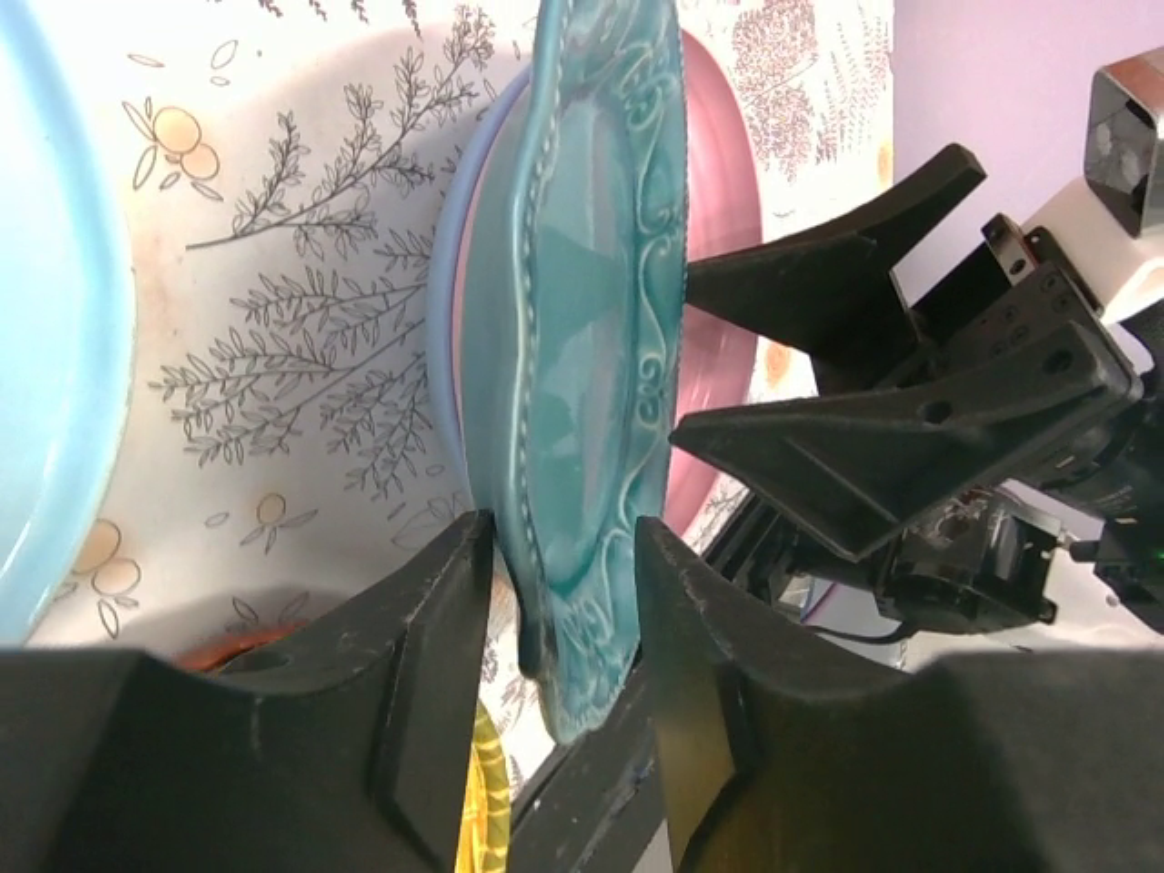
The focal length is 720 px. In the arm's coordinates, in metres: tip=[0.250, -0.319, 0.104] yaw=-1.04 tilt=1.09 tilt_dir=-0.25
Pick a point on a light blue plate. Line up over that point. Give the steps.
Light blue plate: at (66, 322)
Where the gripper would land: (319, 470)
Offset right in the picture ≈ -0.064 m
Offset up in the picture ≈ 0.042 m
Picture right, in the arm's axes = (cos(yaw), sin(yaw)) = (cos(-1.04), sin(-1.04)) = (0.506, -0.862)
Picture up, in the arm's axes = (-sin(yaw), cos(yaw)) = (0.862, 0.506)
Move = offset right × picture right + offset up × picture up = -0.064 × (0.506, -0.862) + 0.042 × (0.862, 0.506) = (0.004, 0.076) m
New position = tip + move = (0.250, -0.319) + (0.004, 0.076) = (0.254, -0.243) m
Length of the move = √(0.004² + 0.076²) = 0.076 m
Lined up to begin with (within 0.02 m)? 0.076 ≥ 0.02, so no
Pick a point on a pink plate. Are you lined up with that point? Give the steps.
Pink plate: at (724, 222)
Where the gripper would land: (319, 470)
Offset right in the picture ≈ 0.180 m
Offset up in the picture ≈ 0.080 m
Picture right, in the arm's axes = (cos(yaw), sin(yaw)) = (cos(-1.04), sin(-1.04)) = (0.506, -0.862)
Picture up, in the arm's axes = (-sin(yaw), cos(yaw)) = (0.862, 0.506)
Move = offset right × picture right + offset up × picture up = 0.180 × (0.506, -0.862) + 0.080 × (0.862, 0.506) = (0.160, -0.115) m
New position = tip + move = (0.250, -0.319) + (0.160, -0.115) = (0.410, -0.434) m
Length of the move = √(0.160² + (-0.115)²) = 0.197 m
Lined up (within 0.02 m)? 0.197 ≥ 0.02, so no
